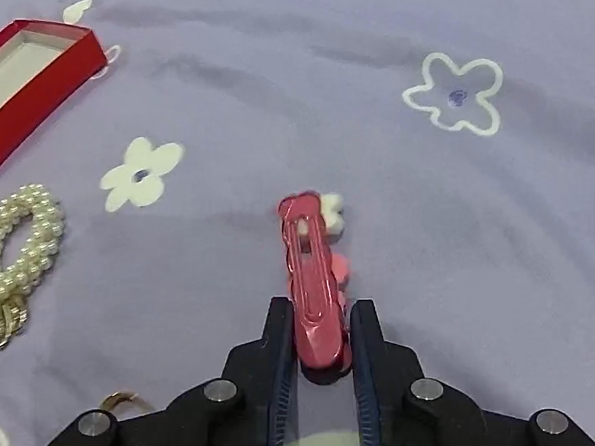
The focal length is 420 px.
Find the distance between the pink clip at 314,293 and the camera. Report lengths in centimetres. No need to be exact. 13 centimetres
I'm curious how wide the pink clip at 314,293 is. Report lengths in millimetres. 15 millimetres
